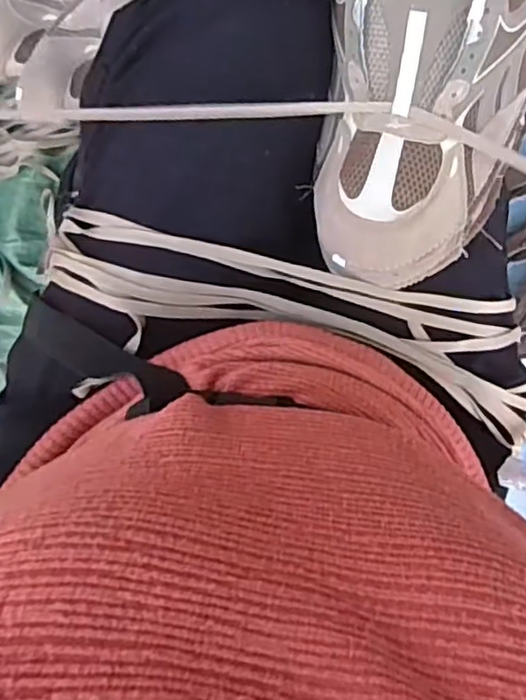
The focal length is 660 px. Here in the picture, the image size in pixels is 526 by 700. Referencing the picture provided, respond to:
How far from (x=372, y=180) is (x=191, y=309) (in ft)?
0.456

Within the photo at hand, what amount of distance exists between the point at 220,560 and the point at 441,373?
0.257 m

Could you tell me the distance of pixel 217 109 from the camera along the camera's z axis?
1.242 ft

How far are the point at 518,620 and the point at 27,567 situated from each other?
0.477ft

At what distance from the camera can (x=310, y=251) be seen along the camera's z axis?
45.2 cm

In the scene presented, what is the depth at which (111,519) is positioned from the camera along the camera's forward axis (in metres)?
0.226

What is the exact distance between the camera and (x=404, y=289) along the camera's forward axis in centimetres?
42.3

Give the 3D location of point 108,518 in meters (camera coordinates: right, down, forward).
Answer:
(-0.044, 0.048, 0.226)

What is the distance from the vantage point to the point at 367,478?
27.3 cm

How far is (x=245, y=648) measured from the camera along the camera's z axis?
0.202 m

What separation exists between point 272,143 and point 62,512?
0.256 m

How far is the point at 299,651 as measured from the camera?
202mm

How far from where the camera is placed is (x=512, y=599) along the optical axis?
0.217 meters

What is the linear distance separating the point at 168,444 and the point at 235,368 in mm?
102

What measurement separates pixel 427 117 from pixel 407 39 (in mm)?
48

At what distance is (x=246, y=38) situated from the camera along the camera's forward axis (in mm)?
384

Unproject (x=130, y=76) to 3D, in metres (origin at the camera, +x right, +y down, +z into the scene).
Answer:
(-0.081, -0.177, 0.414)

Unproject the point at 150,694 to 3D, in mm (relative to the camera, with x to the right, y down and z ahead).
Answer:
(-25, 82, 189)
